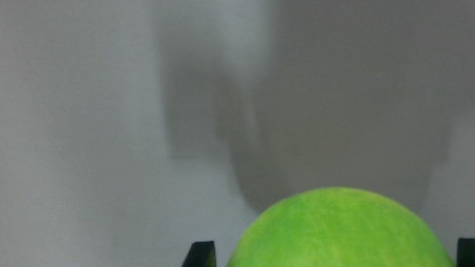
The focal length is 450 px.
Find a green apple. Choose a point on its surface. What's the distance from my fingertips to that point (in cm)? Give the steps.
Where the fingertips would meet: at (334, 254), depth ≈ 16.0 cm
Green apple: at (333, 255), depth ≈ 12.3 cm
Forward = object depth − fingertip depth = 12.3 − 16.0 = -3.7 cm
Right of the fingertips ≈ -0.3 cm
Down from the fingertips ≈ -1.3 cm
Distance = √(forward² + right² + down²) = √((-3.7)² + (-0.3)² + (-1.3)²) = 3.9 cm
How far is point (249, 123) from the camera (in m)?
0.186
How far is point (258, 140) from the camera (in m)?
0.188
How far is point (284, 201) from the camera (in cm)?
14.7
